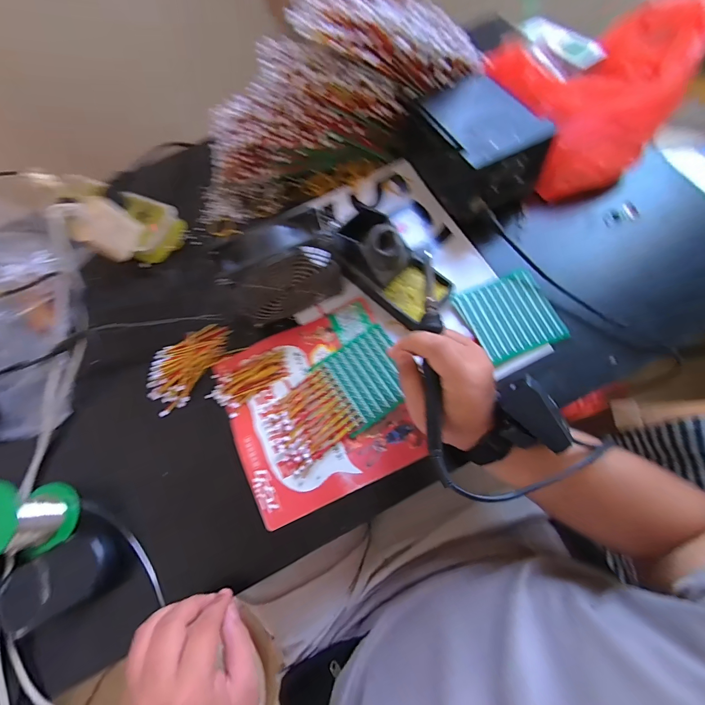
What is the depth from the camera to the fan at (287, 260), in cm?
40.3
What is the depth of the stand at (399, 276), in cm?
42.0
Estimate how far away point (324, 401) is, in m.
0.399
